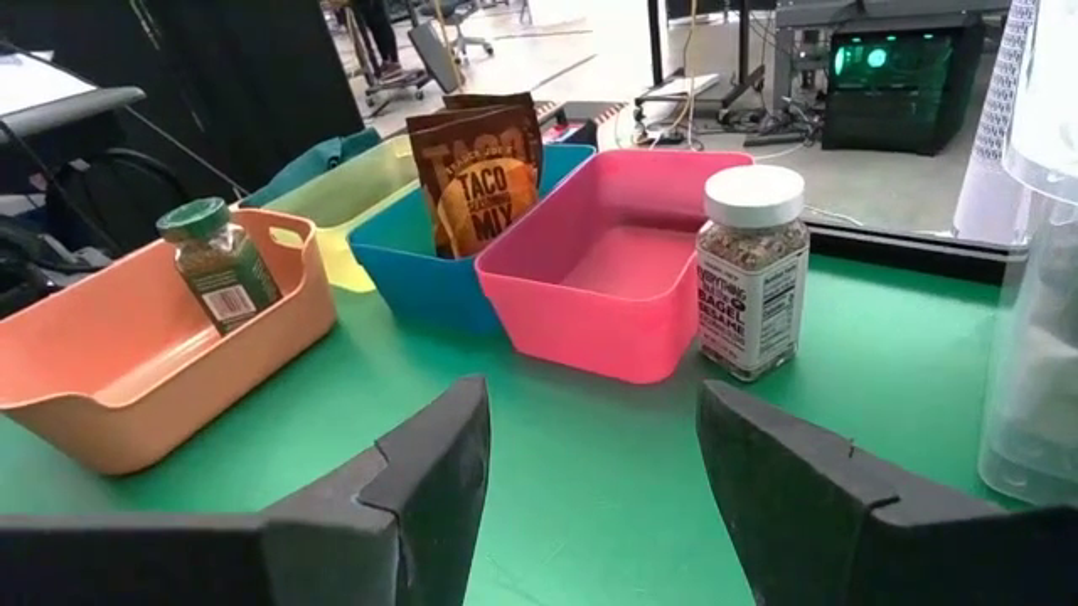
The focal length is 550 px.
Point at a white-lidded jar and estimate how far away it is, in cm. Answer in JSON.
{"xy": [753, 234], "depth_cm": 25.8}
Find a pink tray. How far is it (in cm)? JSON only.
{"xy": [585, 270], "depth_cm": 42.4}
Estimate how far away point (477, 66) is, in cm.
510.4
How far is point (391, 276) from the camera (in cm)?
39.2
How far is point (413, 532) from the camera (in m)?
0.065
